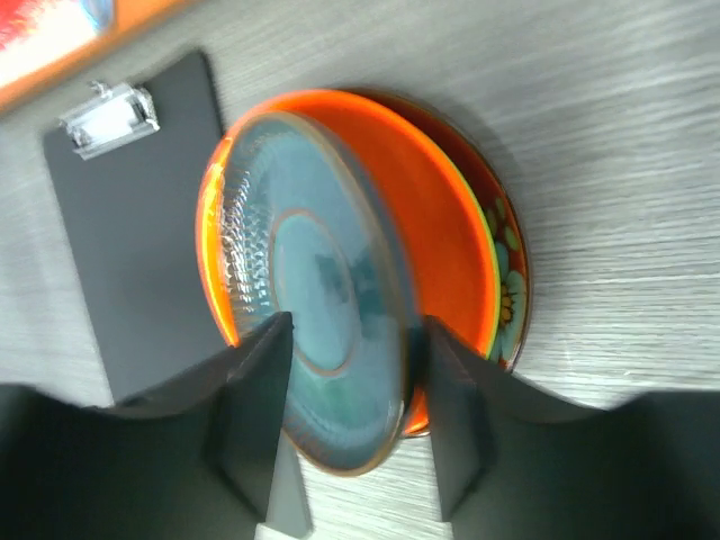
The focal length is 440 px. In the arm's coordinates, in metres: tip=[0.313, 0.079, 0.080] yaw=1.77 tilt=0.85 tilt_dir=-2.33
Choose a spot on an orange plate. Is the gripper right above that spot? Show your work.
Orange plate: pixel (431, 203)
Going straight down, the gripper lands at: (353, 322)
Error right in the image: about 0.021 m
Error up in the image: about 0.041 m
Image right, in the arm's axes = (cos(yaw), sin(yaw)) = (cos(1.77), sin(1.77)) = (-0.198, 0.980)
Image up, in the arm's axes = (-sin(yaw), cos(yaw)) = (-0.980, -0.198)
Move = error right * image right + error up * image up = 0.021 * (-0.198, 0.980) + 0.041 * (-0.980, -0.198) = (-0.044, 0.012) m
Goal = tip + move = (0.313, 0.079) + (-0.044, 0.012) = (0.269, 0.091) m
Distance to move = sqrt((-0.044)^2 + 0.012^2) = 0.046 m
Lined up (within 0.02 m)? 0.046 >= 0.02, so no
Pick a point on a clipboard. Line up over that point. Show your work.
Clipboard: pixel (128, 199)
Going straight down, the gripper lands at: (353, 322)
Error right in the image: about -0.226 m
Error up in the image: about 0.032 m
Image right, in the arm's axes = (cos(yaw), sin(yaw)) = (cos(1.77), sin(1.77)) = (-0.198, 0.980)
Image up, in the arm's axes = (-sin(yaw), cos(yaw)) = (-0.980, -0.198)
Move = error right * image right + error up * image up = -0.226 * (-0.198, 0.980) + 0.032 * (-0.980, -0.198) = (0.013, -0.228) m
Goal = tip + move = (0.313, 0.079) + (0.013, -0.228) = (0.326, -0.149) m
Distance to move = sqrt(0.013^2 + (-0.228)^2) = 0.228 m
Lined up before moving (within 0.02 m)? 0.228 >= 0.02, so no
